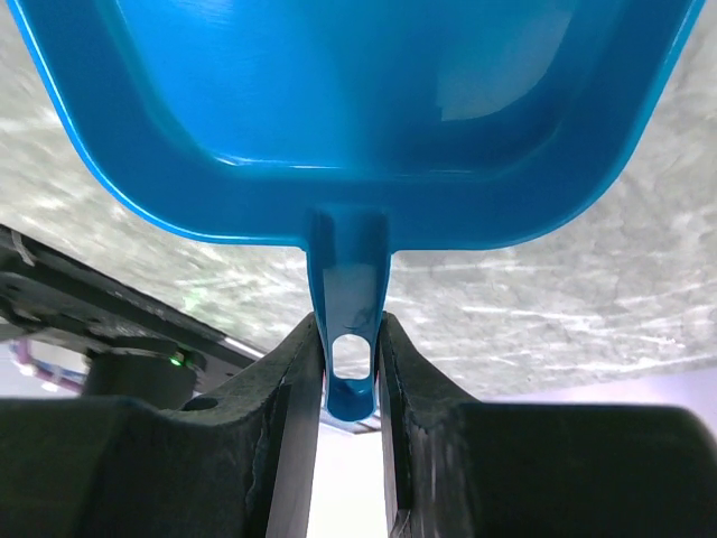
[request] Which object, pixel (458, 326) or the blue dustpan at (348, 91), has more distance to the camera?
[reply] pixel (458, 326)
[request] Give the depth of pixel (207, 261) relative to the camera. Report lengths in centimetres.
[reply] 20.2
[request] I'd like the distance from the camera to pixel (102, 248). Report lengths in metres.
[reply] 0.192
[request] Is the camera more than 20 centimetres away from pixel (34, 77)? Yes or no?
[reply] No.
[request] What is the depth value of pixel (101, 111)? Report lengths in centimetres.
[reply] 9.3
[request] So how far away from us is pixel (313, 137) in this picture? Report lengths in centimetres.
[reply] 11.6
